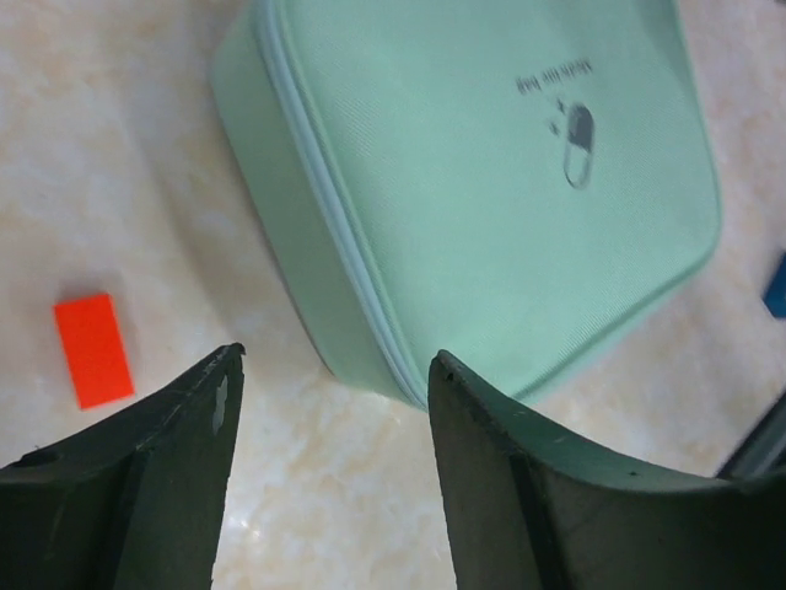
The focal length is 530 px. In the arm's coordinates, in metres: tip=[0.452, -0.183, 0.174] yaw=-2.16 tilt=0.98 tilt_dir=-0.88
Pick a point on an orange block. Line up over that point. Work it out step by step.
Orange block: pixel (85, 316)
Spot straight below the gripper: (218, 342)
Gap right in the image ≈ -0.067 m
Gap up in the image ≈ 0.013 m
Image right, in the arm's axes = (cos(yaw), sin(yaw)) = (cos(-2.16), sin(-2.16)) = (-0.556, -0.831)
Image up, in the arm's axes = (-sin(yaw), cos(yaw)) = (0.831, -0.556)
Move = gap right · image right + gap up · image up = -0.067 · (-0.556, -0.831) + 0.013 · (0.831, -0.556) = (0.048, 0.048) m
New position = tip + move = (0.452, -0.183) + (0.048, 0.048) = (0.500, -0.135) m
Length of the move = √(0.048² + 0.048²) = 0.068 m
Lined up before moving (within 0.02 m)? 0.068 ≥ 0.02, so no
